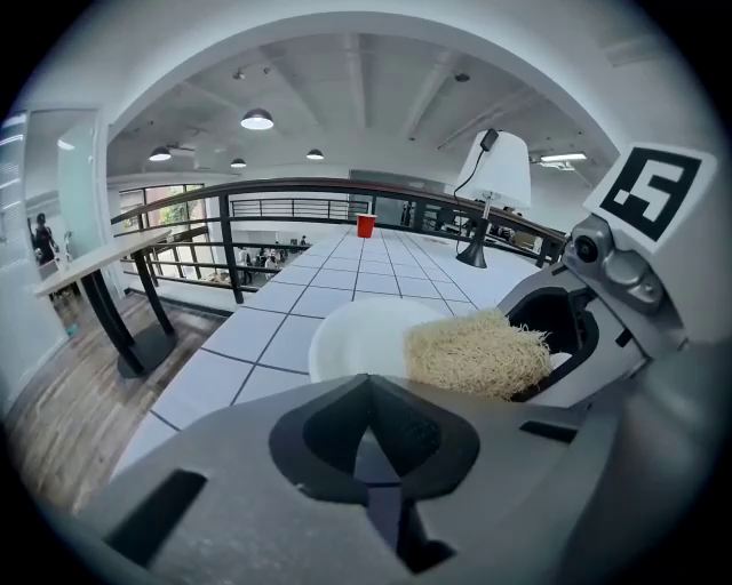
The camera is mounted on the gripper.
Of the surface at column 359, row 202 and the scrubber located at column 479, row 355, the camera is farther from the surface at column 359, row 202.
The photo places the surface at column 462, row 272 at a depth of 40 centimetres.
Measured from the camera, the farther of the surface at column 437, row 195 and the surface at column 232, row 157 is the surface at column 232, row 157.
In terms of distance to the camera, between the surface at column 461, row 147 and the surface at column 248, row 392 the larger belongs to the surface at column 461, row 147.
